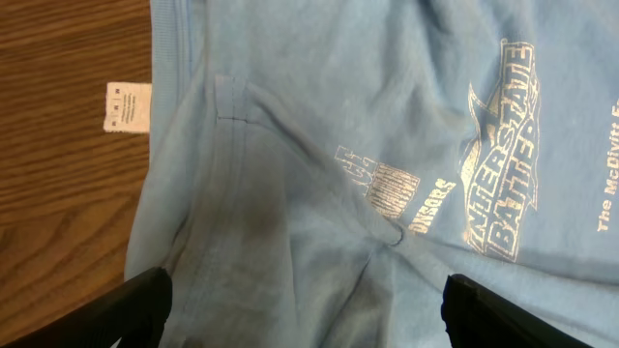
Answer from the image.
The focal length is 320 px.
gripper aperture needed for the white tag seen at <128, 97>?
Width-wise, the white tag seen at <128, 97> comes in at 0.9 inches.

